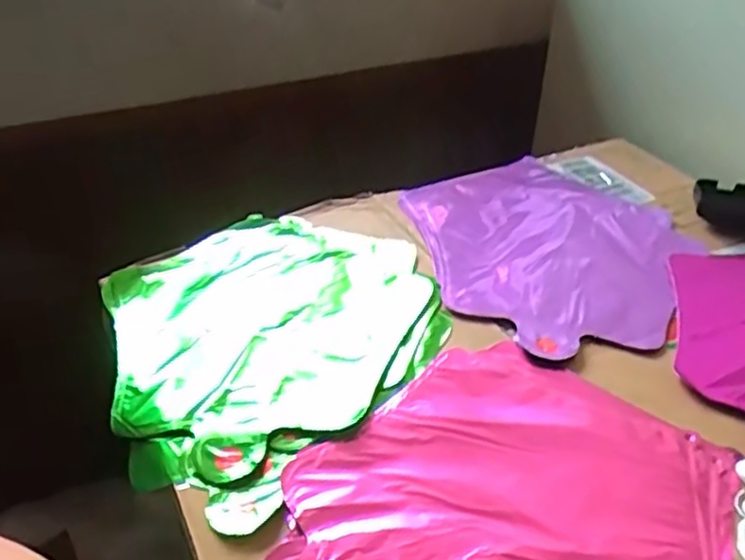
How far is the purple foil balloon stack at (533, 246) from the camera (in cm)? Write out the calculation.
Endpoints: (399, 198), (674, 308)
Real span ≈ 26.0 cm
Apparent span = √((674 − 399)² + (308 − 198)²) = 296 px
Focal length ≈ 690 px
Depth = focal length × real span / apparent span = 690 × 26.0 / 296 = 60.6 cm
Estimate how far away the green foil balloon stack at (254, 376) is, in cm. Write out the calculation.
Endpoints: (113, 325), (452, 325)
Real span ≈ 25.1 cm
Apparent span = 452 − 113 = 339 px
Depth = focal length × real span / apparent span = 690 × 25.1 / 339 = 51.1 cm
